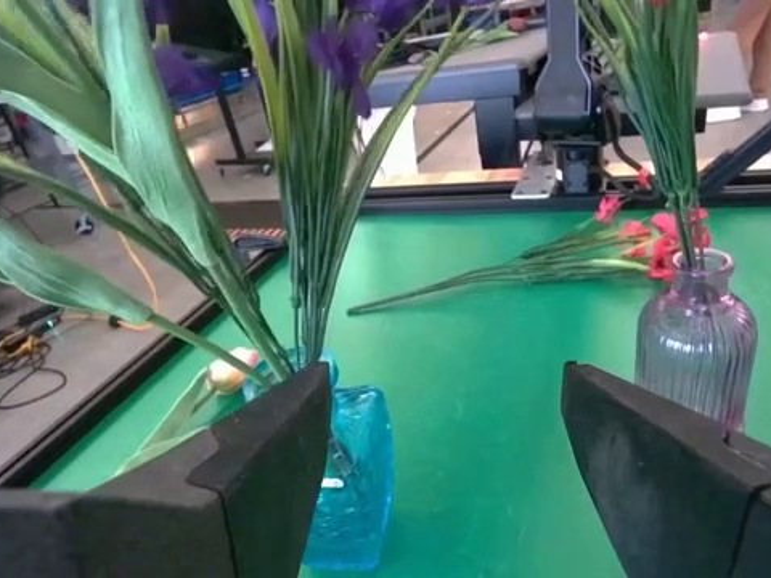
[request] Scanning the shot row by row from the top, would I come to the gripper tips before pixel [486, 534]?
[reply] Yes.
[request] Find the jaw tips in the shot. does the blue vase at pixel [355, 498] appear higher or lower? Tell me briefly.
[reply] In the shot, the blue vase at pixel [355, 498] appears lower than the jaw tips.
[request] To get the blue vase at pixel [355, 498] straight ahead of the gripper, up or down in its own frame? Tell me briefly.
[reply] Shift down.
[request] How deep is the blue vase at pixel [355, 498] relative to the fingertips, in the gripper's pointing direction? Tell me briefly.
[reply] 0.103 meters along the approach axis.
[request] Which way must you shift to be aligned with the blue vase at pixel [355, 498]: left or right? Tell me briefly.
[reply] The answer is left.
